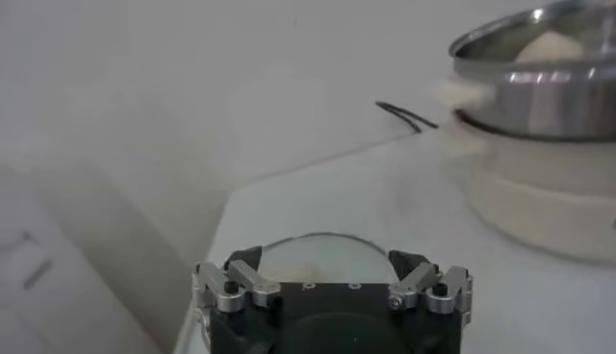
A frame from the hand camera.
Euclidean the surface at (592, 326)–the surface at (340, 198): 371 mm
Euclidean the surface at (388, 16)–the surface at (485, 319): 530 mm
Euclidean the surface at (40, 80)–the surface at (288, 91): 470 mm
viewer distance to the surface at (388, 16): 597 mm
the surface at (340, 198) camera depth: 582 mm
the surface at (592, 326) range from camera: 290 mm
